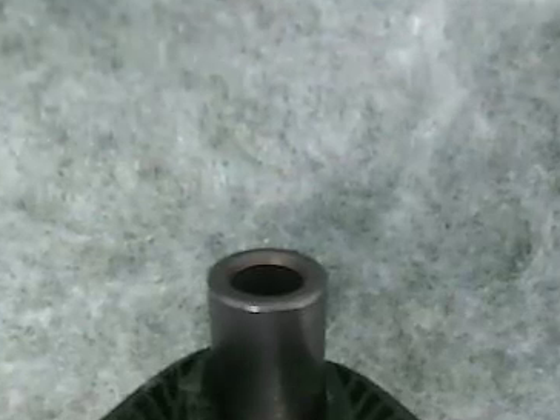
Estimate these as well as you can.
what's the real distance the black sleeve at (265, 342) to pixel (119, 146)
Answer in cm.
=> 5.2
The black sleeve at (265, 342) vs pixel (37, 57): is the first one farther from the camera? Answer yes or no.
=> no
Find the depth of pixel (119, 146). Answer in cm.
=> 13.4
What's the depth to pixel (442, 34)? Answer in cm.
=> 13.8
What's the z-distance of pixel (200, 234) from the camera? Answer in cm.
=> 13.5
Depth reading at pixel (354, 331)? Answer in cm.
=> 13.8
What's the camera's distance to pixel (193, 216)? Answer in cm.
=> 13.5
